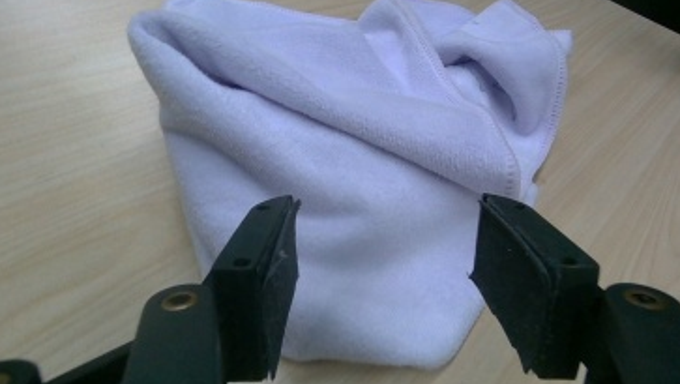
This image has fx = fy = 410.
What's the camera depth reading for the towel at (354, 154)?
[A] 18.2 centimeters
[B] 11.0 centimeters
A
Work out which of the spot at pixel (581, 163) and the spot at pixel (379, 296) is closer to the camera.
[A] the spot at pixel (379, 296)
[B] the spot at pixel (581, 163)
A
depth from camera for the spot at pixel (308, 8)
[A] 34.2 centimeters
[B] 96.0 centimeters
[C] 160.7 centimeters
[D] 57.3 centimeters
A
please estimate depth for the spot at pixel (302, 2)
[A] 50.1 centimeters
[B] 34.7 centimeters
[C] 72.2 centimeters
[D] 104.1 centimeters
B
